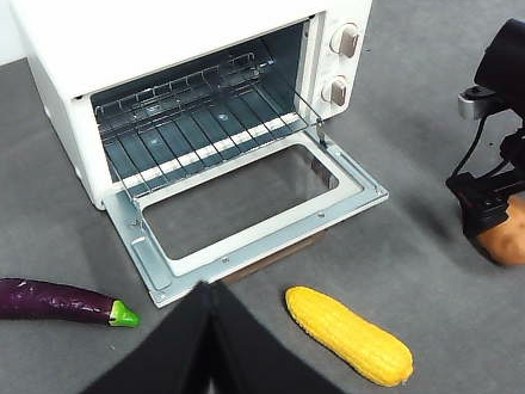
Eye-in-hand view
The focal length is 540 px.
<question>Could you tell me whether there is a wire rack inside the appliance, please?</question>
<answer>Yes, there is.</answer>
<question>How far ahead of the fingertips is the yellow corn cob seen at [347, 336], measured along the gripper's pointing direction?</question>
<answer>approx. 13.0 inches</answer>
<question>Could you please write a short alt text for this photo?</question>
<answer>A white toaster oven with its door open sits on a grey surface near a corn cob and an eggplant.</answer>
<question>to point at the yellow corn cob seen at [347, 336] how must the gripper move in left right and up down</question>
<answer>right: 5.1 inches, down: 9.4 inches</answer>
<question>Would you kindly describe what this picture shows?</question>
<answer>An open white toaster oven stands on a dark grey surface with a purple eggplant and a yellow corn cob in front of it, while a black robotic device at the right is by a brownish-orange object.</answer>
